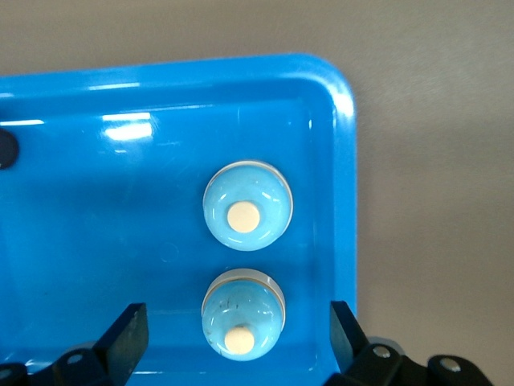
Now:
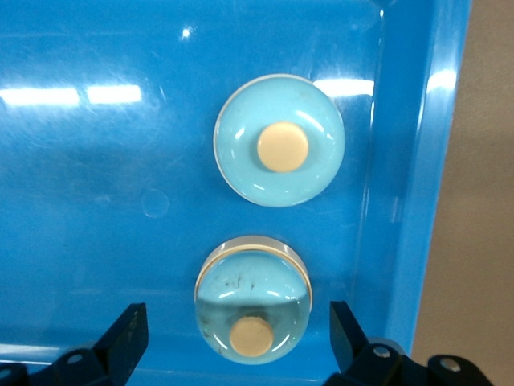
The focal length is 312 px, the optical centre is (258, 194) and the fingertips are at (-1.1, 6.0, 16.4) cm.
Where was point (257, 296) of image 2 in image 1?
[241, 313]
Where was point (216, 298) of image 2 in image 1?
[214, 316]
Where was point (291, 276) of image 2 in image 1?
[267, 296]
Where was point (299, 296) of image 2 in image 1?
[274, 310]
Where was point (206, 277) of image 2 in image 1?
[208, 301]
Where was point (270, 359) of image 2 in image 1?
[255, 356]
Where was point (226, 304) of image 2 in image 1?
[221, 319]
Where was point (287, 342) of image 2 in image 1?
[266, 343]
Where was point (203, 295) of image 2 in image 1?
[206, 314]
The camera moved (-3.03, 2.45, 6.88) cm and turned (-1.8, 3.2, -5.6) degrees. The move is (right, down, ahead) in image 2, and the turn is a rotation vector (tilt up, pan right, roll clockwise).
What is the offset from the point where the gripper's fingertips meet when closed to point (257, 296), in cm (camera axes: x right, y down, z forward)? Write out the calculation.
In image 1: (241, 313)
Lens distortion: small
Corrected for the turn = (241, 313) rotated by (1.8, -3.2, 5.6) degrees = (213, 299)
Parallax in x = 213 − 257 = -44 px
Pixels from centre = 213 − 258 = -45 px
Depth = (focal length × move right − pixels from centre × move ahead) / parallax = (312 × (-3.03) − (-45) × 6.88) / (-44) = (-945.36 − (-309.6)) / (-44) = -635.76 / (-44) = 14.4 cm
Right of the camera = (x − centre x) × depth / focal length = (257 − 258) × 14.4 / 312 = 0.0 cm
Down from the camera = (y − centre y) × depth / focal length = (296 − 194) × 14.4 / 312 = 4.7 cm
From the fingertips = (right, down, depth) − fingertips = (0.0, 4.7, 14.4) − (-1.1, 6.0, 16.4) = (1.1, -1.3, -2.0) cm
Between the fingers? maybe
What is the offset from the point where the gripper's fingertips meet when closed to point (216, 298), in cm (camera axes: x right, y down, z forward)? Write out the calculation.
In image 1: (214, 316)
Lens distortion: small
Corrected for the turn = (214, 316) rotated by (1.8, -3.2, 5.6) degrees = (185, 300)
Parallax in x = 185 − 216 = -31 px
Pixels from centre = 185 − 258 = -73 px
Depth = (focal length × move right − pixels from centre × move ahead) / parallax = (312 × (-3.03) − (-73) × 6.88) / (-31) = (-945.36 − (-502.24)) / (-31) = -443.12 / (-31) = 14.3 cm
Right of the camera = (x − centre x) × depth / focal length = (216 − 258) × 14.3 / 312 = -1.9 cm
Down from the camera = (y − centre y) × depth / focal length = (298 − 194) × 14.3 / 312 = 4.8 cm
From the fingertips = (right, down, depth) − fingertips = (-1.9, 4.8, 14.3) − (-1.1, 6.0, 16.4) = (-0.8, -1.2, -2.1) cm
Between the fingers? maybe
